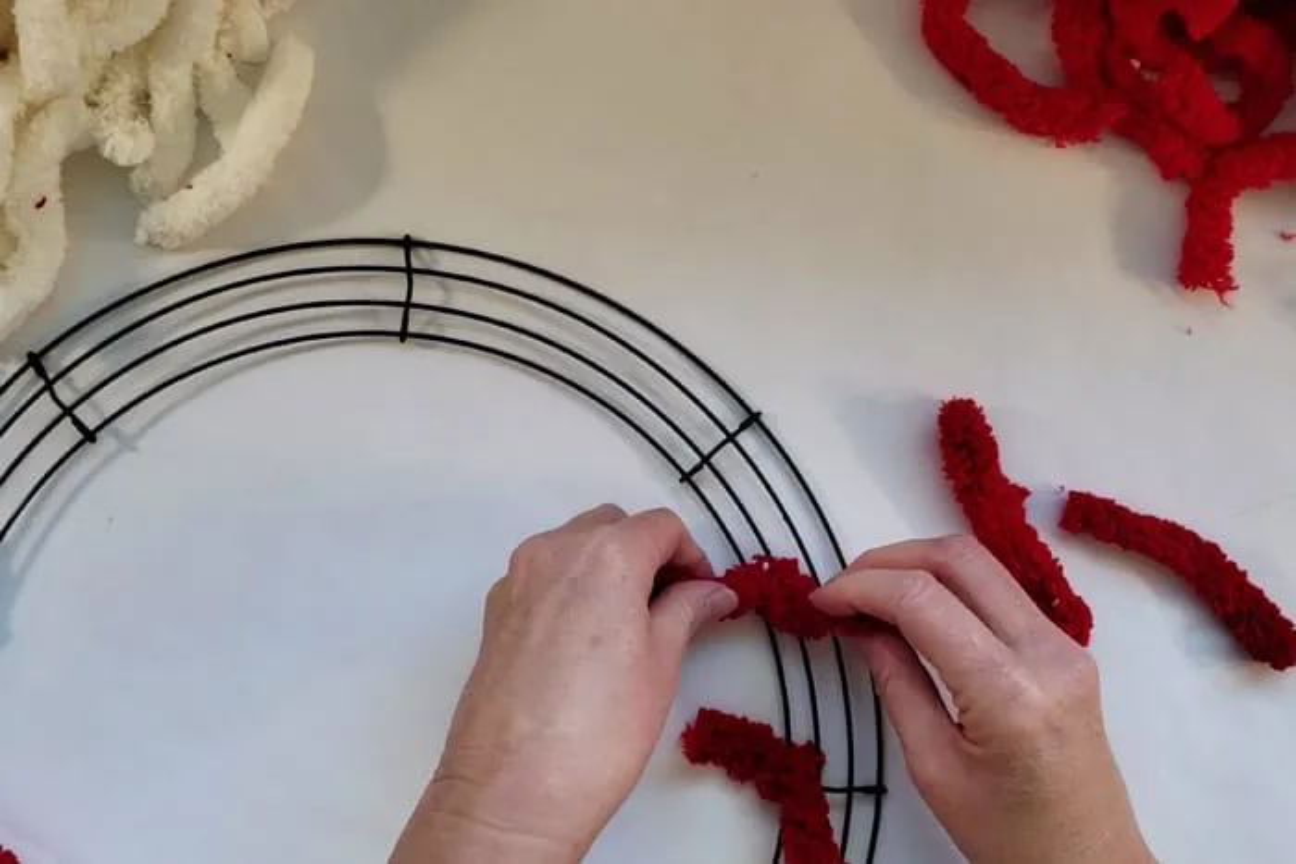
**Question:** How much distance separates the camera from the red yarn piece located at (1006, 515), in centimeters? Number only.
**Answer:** 80.3

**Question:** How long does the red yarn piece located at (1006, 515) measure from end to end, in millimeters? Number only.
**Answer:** 92

